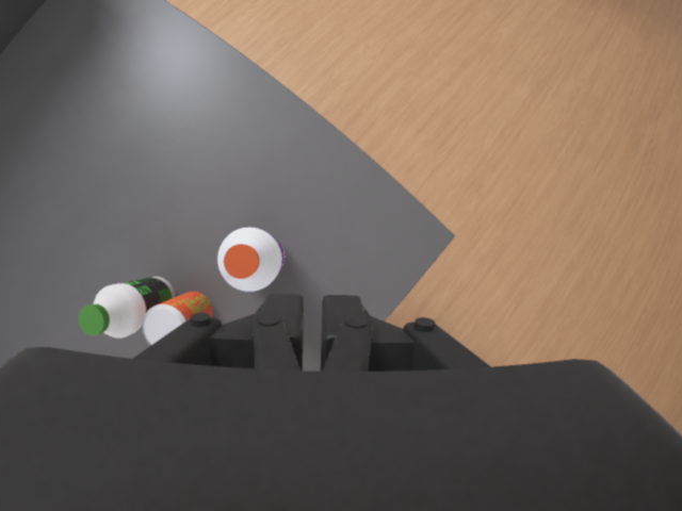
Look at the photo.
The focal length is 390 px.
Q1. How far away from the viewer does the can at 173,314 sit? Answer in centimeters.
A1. About 37.3 cm.

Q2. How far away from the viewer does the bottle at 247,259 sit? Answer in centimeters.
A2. About 31.8 cm.

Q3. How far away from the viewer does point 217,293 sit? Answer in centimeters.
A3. About 50.8 cm.

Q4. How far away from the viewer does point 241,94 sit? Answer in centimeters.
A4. About 50.7 cm.

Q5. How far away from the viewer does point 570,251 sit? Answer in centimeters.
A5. About 124.6 cm.

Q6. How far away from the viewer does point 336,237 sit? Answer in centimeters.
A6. About 52.6 cm.

